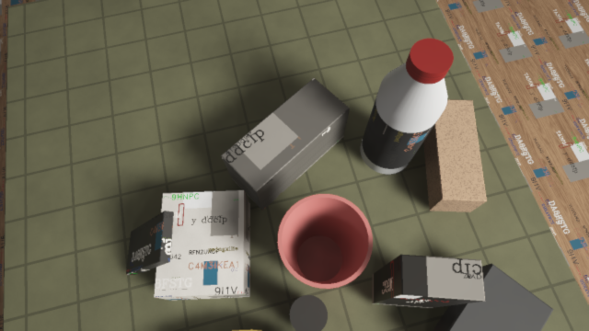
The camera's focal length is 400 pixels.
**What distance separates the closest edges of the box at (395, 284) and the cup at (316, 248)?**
16 mm

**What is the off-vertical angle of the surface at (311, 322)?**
90°

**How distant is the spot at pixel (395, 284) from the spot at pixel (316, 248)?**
118 mm

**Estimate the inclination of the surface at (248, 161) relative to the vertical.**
90°

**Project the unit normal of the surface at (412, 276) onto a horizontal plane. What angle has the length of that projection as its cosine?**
90°

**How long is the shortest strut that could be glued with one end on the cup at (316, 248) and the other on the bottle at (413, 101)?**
74 mm

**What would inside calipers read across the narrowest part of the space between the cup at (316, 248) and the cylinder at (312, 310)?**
7 mm

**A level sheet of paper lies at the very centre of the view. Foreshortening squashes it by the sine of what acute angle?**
68°

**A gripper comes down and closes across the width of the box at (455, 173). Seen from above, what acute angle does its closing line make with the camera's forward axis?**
88°

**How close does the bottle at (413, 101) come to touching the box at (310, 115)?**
20 mm

